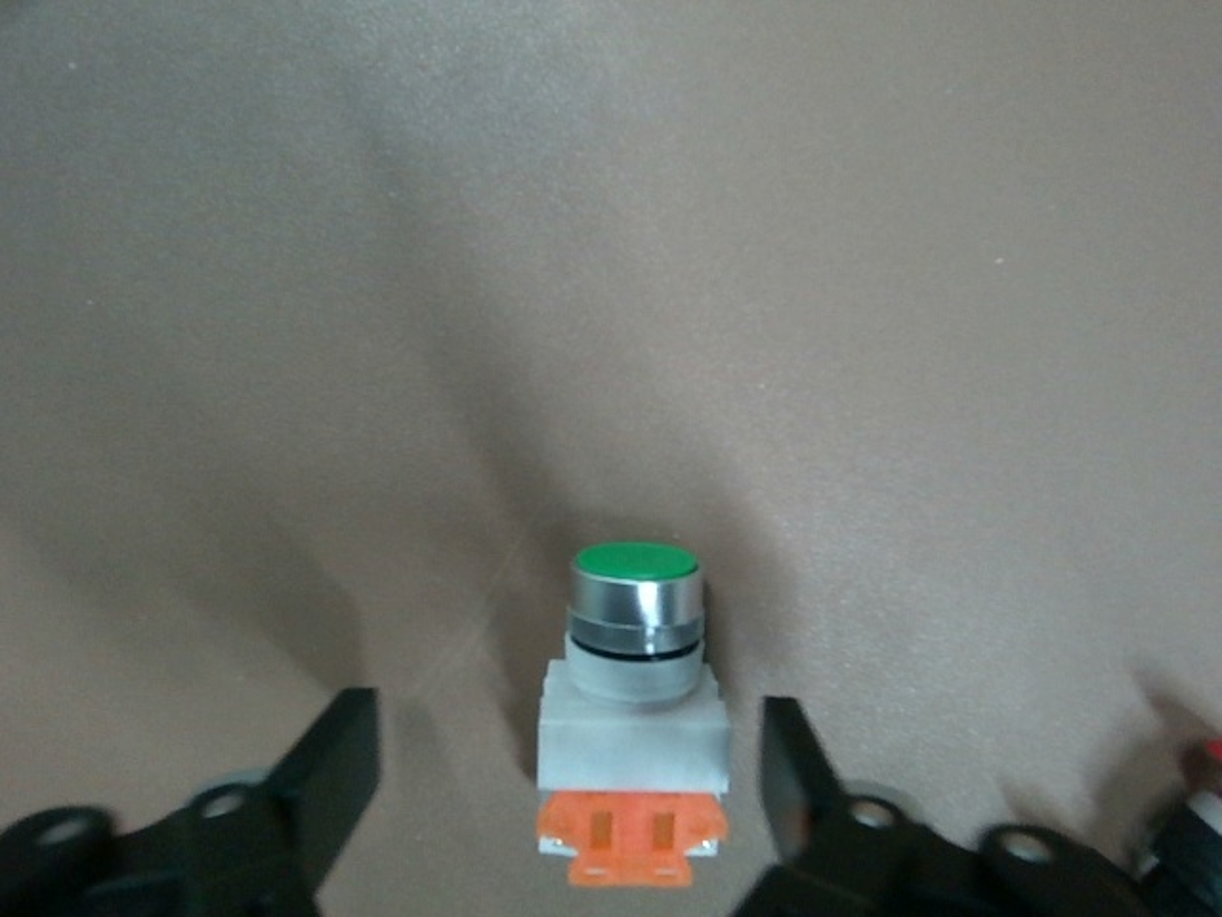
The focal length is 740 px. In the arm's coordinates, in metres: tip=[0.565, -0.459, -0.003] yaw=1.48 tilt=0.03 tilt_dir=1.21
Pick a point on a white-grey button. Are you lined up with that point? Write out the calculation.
White-grey button: at (634, 696)
Spot straight below the gripper: (570, 746)
Offset right in the picture ≈ 0.014 m
Offset up in the picture ≈ 0.024 m
Picture right, in the arm's axes = (cos(yaw), sin(yaw)) = (cos(1.48), sin(1.48)) = (0.091, 0.996)
Picture up, in the arm's axes = (-sin(yaw), cos(yaw)) = (-0.996, 0.091)
Move = offset right × picture right + offset up × picture up = 0.014 × (0.091, 0.996) + 0.024 × (-0.996, 0.091) = (-0.023, 0.016) m
Target = tip + move = (0.565, -0.459) + (-0.023, 0.016) = (0.542, -0.443) m
Distance to move = √((-0.023)² + 0.016²) = 0.028 m
Lined up (within 0.02 m)? 0.028 ≥ 0.02, so no
